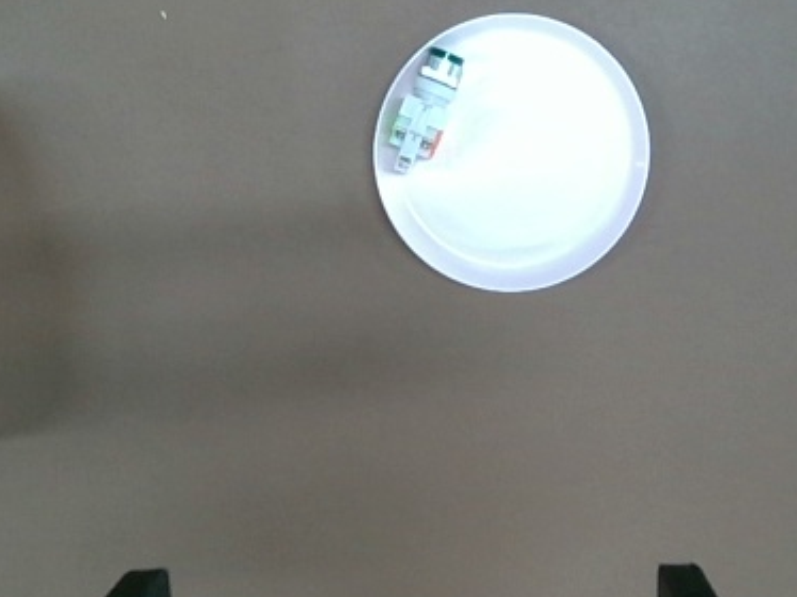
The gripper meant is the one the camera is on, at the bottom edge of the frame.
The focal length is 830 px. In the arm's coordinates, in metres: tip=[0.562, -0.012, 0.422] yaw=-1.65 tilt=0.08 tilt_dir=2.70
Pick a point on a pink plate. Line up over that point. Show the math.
Pink plate: at (540, 171)
Spot straight below the gripper: (464, 254)
Offset right in the picture ≈ 0.053 m
Offset up in the picture ≈ 0.056 m
Picture right, in the arm's axes = (cos(yaw), sin(yaw)) = (cos(-1.65), sin(-1.65)) = (-0.079, -0.997)
Picture up, in the arm's axes = (-sin(yaw), cos(yaw)) = (0.997, -0.079)
Move = offset right × picture right + offset up × picture up = 0.053 × (-0.079, -0.997) + 0.056 × (0.997, -0.079) = (0.052, -0.057) m
Target = tip + move = (0.562, -0.012) + (0.052, -0.057) = (0.614, -0.069) m
Distance to move = √(0.052² + (-0.057)²) = 0.077 m
Lined up already (within 0.02 m)? 0.077 ≥ 0.02, so no
